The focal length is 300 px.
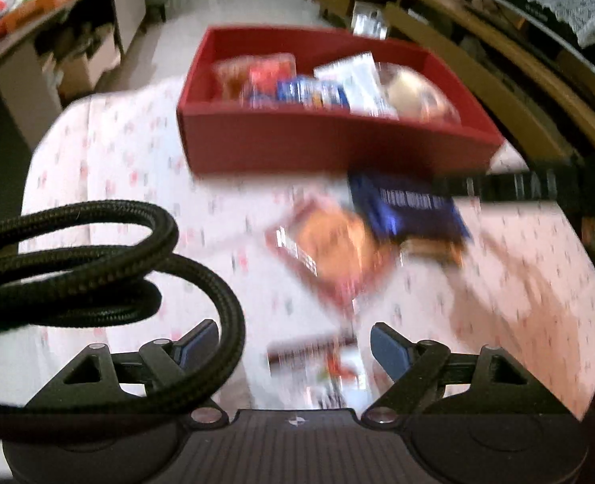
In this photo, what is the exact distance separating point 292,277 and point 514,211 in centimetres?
26.9

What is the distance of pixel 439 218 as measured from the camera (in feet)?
0.716

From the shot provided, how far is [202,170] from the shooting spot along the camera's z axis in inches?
9.03

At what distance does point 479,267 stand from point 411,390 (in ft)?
0.685

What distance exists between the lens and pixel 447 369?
83mm

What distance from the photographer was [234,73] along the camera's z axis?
25.6 centimetres

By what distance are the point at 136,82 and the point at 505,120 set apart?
40.66 inches

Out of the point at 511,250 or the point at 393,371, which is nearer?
the point at 393,371

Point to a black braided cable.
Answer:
(97,276)

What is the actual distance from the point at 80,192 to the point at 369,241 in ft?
0.795

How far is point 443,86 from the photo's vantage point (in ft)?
0.974

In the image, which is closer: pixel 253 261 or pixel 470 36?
pixel 253 261

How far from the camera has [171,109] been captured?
27.6cm

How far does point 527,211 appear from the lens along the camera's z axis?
0.922ft

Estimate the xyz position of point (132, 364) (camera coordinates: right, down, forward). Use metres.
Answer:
(-0.053, 0.039, 0.080)

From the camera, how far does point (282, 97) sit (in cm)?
24.3

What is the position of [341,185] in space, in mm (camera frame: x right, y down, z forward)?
(37, -48, 247)

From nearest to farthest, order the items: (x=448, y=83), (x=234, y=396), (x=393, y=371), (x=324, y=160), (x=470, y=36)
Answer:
1. (x=393, y=371)
2. (x=234, y=396)
3. (x=324, y=160)
4. (x=448, y=83)
5. (x=470, y=36)

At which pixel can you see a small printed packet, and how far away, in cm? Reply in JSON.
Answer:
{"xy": [321, 368], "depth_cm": 17.1}
